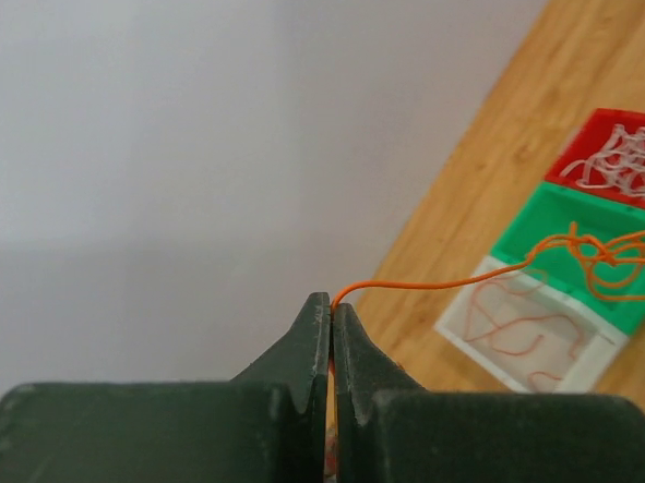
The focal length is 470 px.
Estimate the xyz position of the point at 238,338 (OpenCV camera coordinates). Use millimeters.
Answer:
(-134, 156, 758)

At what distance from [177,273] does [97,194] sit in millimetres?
152

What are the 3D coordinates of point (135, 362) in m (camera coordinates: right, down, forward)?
(-0.270, 0.176, 0.684)

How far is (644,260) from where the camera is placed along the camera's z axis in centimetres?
50.6

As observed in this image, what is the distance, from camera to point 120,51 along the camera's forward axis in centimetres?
57.6

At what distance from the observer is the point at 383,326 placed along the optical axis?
0.783 meters

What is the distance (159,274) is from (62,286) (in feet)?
0.397

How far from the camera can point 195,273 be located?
696 mm

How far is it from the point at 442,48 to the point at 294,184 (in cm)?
35.9

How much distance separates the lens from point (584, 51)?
0.777 m

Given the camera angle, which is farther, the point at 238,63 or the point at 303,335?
the point at 238,63

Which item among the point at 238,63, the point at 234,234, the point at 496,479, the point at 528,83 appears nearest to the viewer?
the point at 496,479

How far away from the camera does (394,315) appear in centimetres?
77.6

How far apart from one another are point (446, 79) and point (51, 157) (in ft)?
2.080

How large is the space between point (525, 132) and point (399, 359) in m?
0.429

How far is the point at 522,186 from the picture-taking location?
0.728 m

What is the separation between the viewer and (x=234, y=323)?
0.746 m

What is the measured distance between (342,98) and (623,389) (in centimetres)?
54.5

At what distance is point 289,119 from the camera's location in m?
0.707

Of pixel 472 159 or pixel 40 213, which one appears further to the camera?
pixel 472 159

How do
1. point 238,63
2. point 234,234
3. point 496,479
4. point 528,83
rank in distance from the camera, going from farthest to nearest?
point 528,83 > point 234,234 > point 238,63 > point 496,479

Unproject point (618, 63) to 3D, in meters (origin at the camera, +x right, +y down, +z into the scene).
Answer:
(0.459, -0.276, 0.718)
